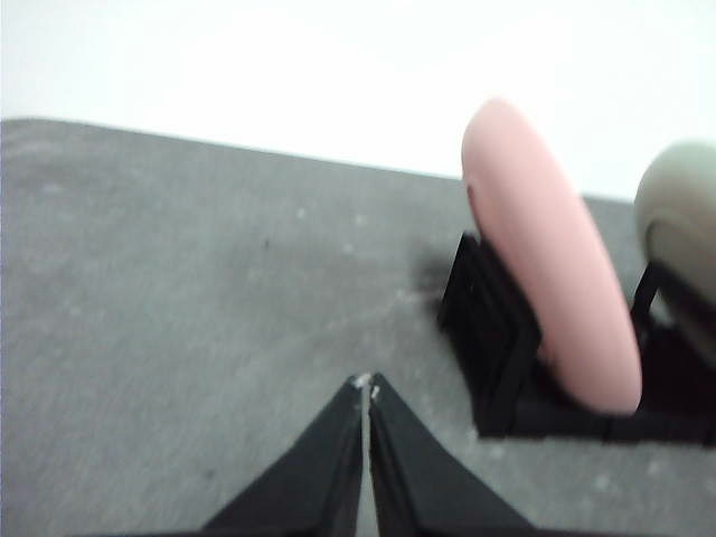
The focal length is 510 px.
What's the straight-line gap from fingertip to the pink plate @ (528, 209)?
~15.6 cm
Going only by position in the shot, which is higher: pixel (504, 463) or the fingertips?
the fingertips
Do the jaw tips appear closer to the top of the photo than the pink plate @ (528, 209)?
no
